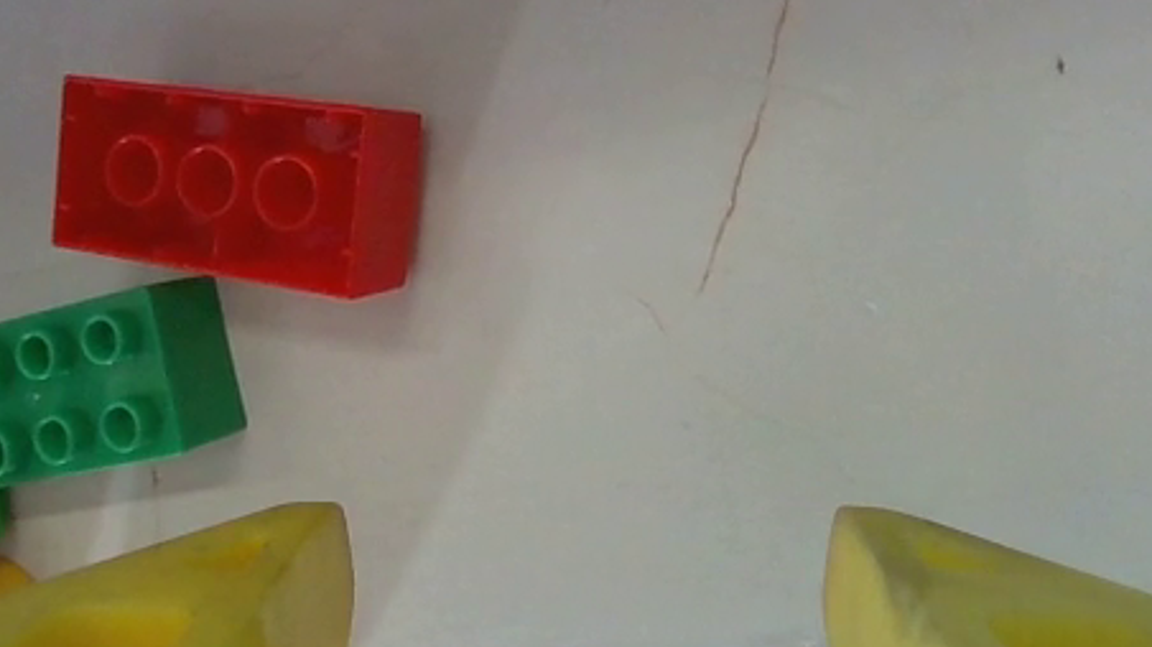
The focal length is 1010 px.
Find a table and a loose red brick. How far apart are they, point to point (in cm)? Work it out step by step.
Table: at (990, 95), depth ≈ 15.3 cm
Loose red brick: at (238, 184), depth ≈ 17.1 cm
Difference in the image plane ≈ 12.2 cm
Depth difference = 17.1 - 15.3 = 1.8 cm
Total distance = √(difference in the image plane² + depth difference²) = √(12.2² + 1.8²) = 12.3 cm
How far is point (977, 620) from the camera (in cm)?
6.9
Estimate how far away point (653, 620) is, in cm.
17.3
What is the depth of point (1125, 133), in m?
0.147
